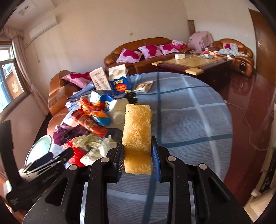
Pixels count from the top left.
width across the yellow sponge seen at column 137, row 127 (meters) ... 0.03
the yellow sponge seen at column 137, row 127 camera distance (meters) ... 0.11
